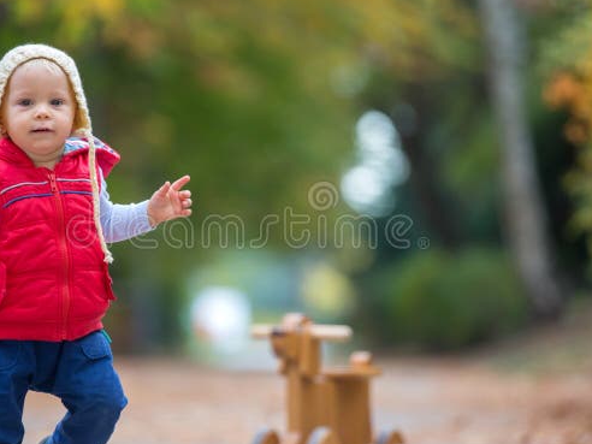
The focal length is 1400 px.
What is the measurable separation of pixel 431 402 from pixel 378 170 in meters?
20.5

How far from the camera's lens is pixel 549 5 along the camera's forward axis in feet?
95.5

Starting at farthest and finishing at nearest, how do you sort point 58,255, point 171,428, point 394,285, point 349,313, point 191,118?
point 349,313 > point 394,285 > point 191,118 > point 171,428 > point 58,255

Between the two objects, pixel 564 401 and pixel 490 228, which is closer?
pixel 564 401

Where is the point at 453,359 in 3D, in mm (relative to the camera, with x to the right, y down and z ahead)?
(3139, 2744, 28171)

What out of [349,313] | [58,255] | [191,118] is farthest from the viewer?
[349,313]

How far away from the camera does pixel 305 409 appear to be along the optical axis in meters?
8.05

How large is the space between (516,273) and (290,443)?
21.3 meters

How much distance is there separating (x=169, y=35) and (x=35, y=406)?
29.3 ft

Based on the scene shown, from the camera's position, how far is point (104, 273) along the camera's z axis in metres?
5.33

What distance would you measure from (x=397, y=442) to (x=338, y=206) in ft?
75.1

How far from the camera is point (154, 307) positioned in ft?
131

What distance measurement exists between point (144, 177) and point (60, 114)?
21.5 meters

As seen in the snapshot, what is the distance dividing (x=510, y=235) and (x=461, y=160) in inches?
120

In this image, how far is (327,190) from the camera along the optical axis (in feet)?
95.5

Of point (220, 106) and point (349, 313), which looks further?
point (349, 313)

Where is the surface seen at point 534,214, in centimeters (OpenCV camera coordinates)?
(463, -14, 2735)

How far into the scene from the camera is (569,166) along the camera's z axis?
29.8 metres

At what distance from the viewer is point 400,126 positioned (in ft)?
115

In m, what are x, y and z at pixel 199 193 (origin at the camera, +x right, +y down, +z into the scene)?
(-1.82, -0.54, 26.25)

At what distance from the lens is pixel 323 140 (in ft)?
89.2

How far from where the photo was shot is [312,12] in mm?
20988
